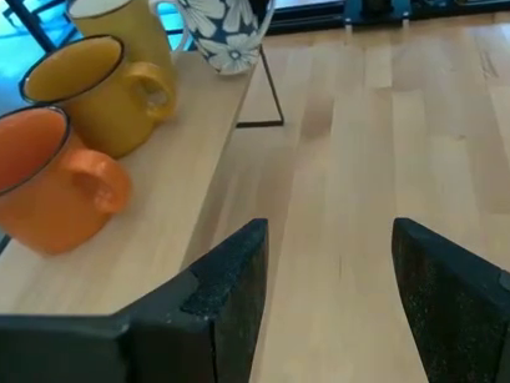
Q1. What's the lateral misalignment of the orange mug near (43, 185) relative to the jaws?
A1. Estimate: 0.208 m to the left.

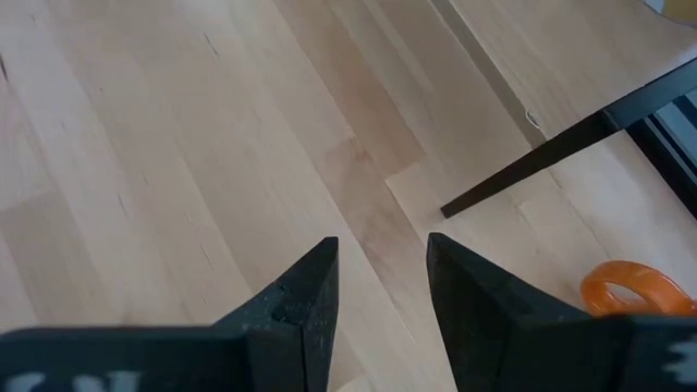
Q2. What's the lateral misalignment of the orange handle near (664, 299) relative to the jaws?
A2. Estimate: 0.201 m to the right.

